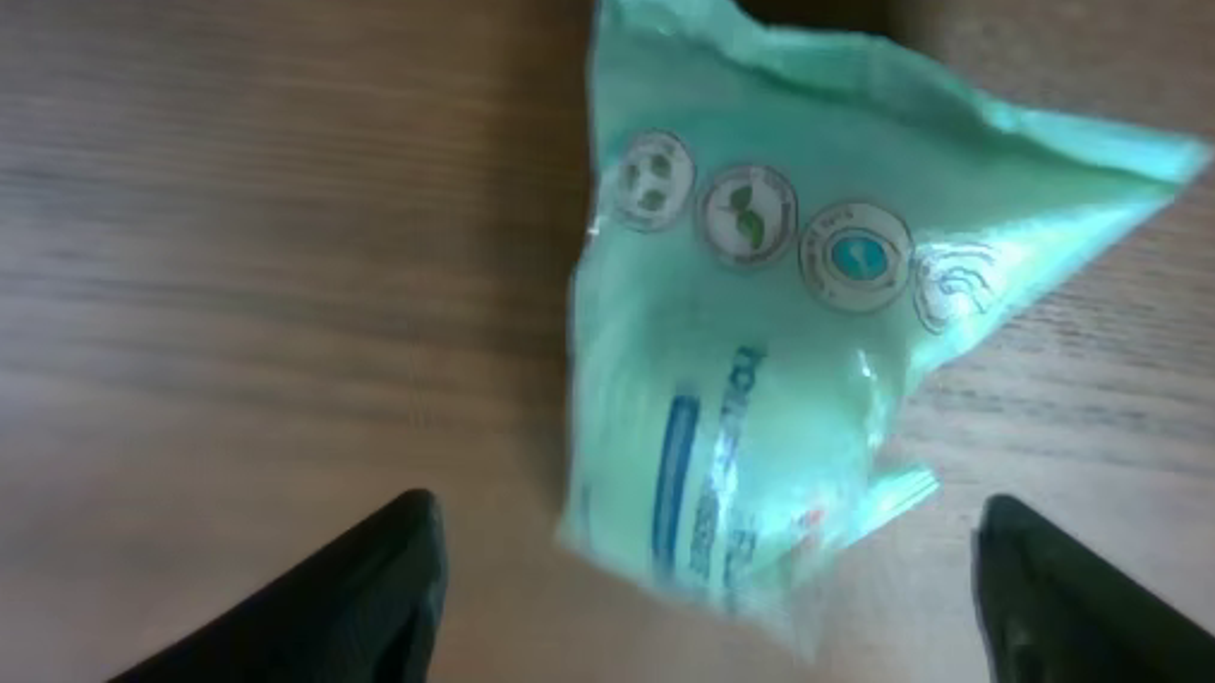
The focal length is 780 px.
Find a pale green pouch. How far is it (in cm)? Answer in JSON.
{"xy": [849, 207], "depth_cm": 10.1}
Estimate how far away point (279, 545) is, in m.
0.172
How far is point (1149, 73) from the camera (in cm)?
13.5
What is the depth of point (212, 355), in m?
0.146
